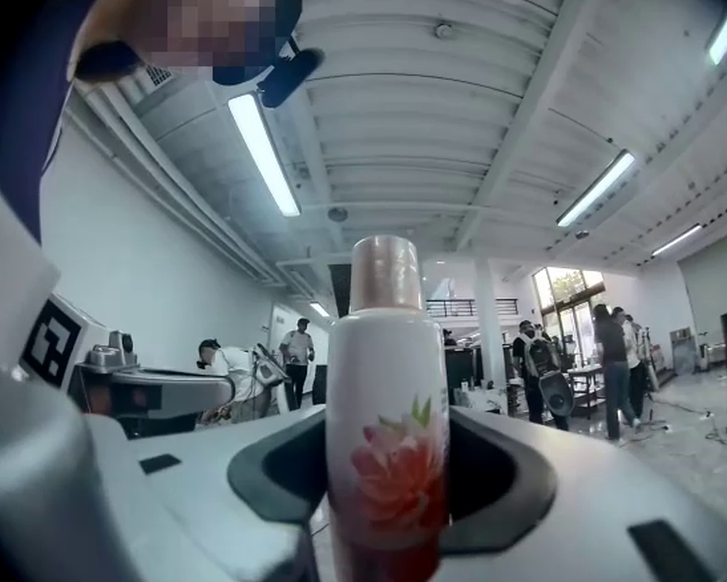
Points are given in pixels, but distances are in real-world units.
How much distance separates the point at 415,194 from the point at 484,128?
1002mm

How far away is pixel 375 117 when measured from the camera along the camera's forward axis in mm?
1374

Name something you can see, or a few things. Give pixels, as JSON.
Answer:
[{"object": "bottle", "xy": [388, 453]}]

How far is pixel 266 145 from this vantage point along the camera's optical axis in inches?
48.86

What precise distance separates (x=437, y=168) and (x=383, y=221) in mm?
1004

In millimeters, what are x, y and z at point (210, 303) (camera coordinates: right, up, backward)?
(-2113, -144, -2475)

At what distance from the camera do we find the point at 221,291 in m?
2.69

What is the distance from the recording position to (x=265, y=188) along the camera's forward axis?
2028 millimetres

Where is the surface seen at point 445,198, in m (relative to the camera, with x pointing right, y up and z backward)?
(0.947, 1.108, -2.156)

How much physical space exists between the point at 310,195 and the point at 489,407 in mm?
3064

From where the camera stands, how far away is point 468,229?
2.35 m

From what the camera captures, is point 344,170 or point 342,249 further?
point 342,249

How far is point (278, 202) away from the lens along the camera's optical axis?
1786mm

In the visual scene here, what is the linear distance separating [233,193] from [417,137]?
203.7 cm

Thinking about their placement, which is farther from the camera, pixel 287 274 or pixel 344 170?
pixel 287 274

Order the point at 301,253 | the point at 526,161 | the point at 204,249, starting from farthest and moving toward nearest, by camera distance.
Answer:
the point at 301,253, the point at 204,249, the point at 526,161

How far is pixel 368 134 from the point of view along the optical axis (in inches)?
59.99

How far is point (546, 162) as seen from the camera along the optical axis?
140.6cm
